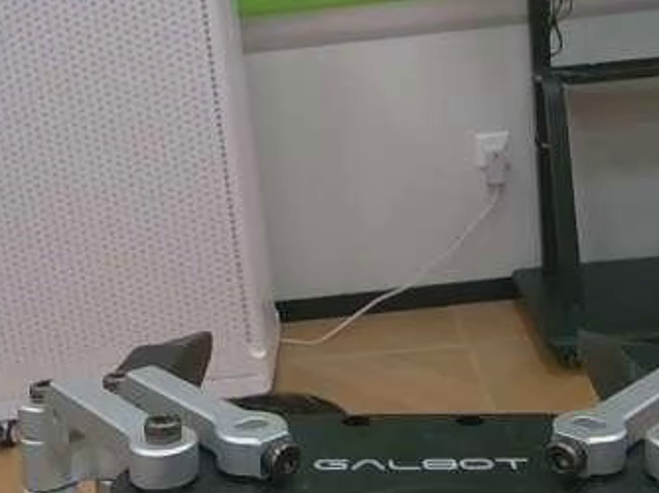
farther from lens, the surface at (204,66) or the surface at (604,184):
The surface at (604,184)
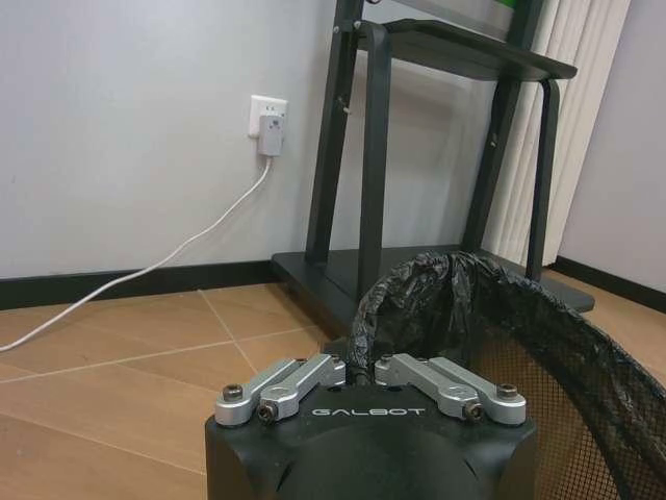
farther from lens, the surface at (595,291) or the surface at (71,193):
The surface at (595,291)
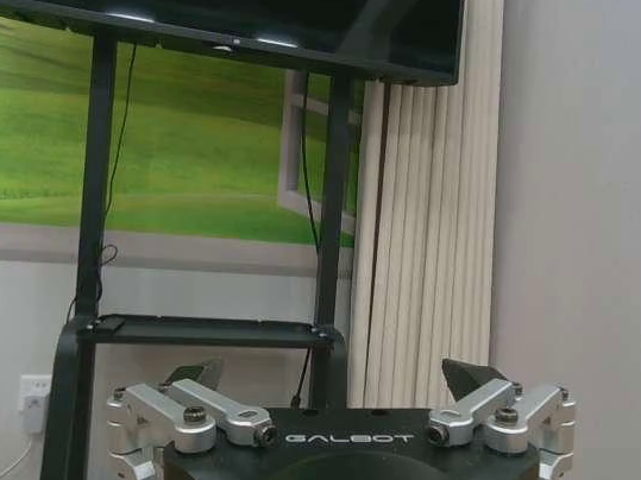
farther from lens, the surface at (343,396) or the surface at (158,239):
The surface at (158,239)
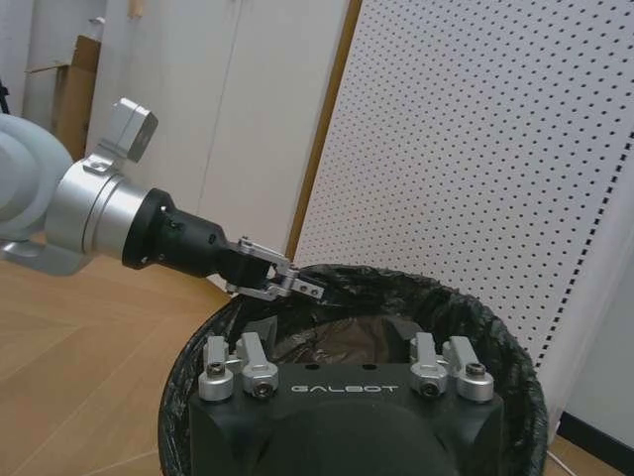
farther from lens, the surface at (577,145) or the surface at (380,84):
The surface at (380,84)
